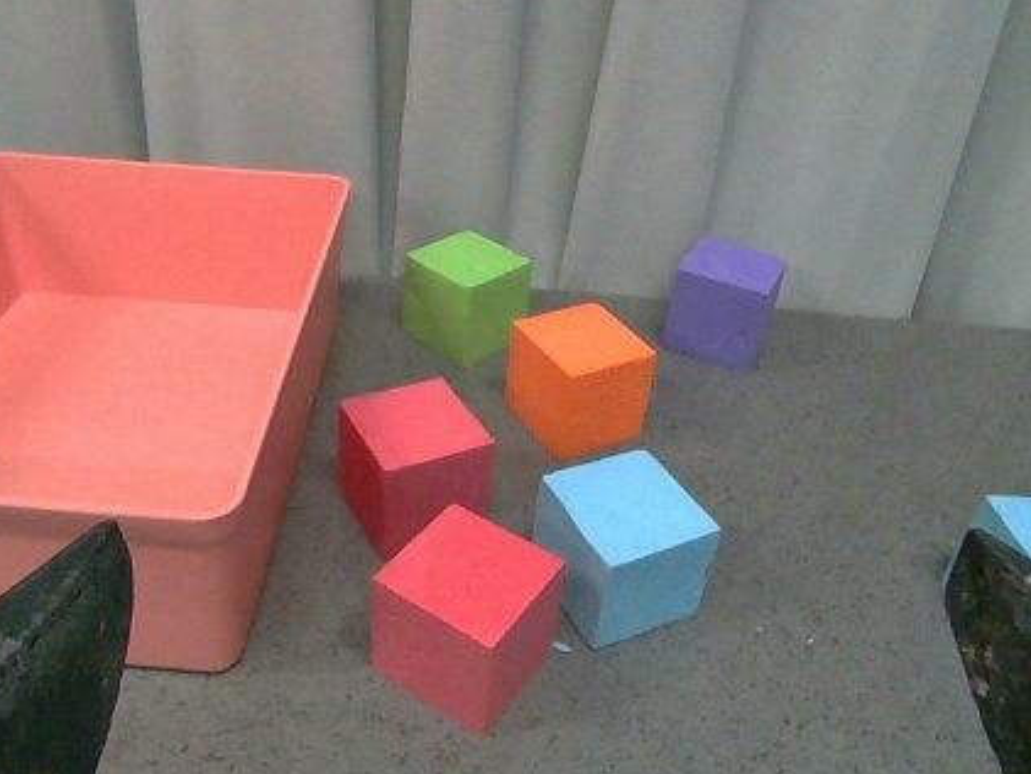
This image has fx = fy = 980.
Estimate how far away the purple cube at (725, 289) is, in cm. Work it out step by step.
Physical size ≈ 8.0 cm
Edges: (706, 359), (738, 245)
Size in the image = √((738 − 706)² + (359 − 245)²) = 118 px
Depth = focal length × physical size ÷ size in the image = 980 × 8.0 ÷ 118 = 66.4 cm
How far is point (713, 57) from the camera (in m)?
0.63
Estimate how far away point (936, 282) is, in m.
0.73
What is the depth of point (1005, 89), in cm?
64.8
